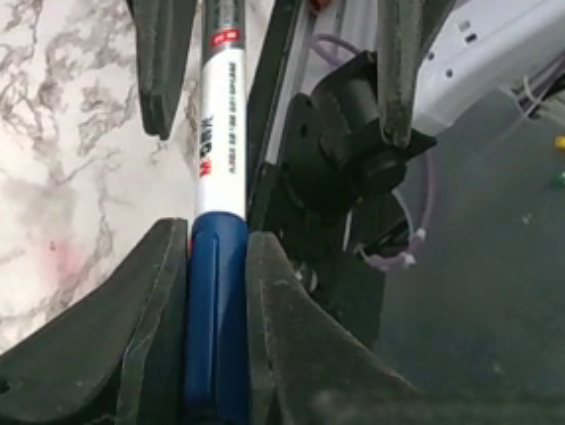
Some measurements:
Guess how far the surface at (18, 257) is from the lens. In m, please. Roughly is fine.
0.51 m.
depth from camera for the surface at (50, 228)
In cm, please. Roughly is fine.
53 cm.
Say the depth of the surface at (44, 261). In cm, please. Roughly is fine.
52 cm.
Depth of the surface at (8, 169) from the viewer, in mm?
538 mm.
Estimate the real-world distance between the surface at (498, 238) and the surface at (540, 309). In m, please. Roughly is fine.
0.08 m.
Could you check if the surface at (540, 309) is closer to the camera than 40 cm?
No.
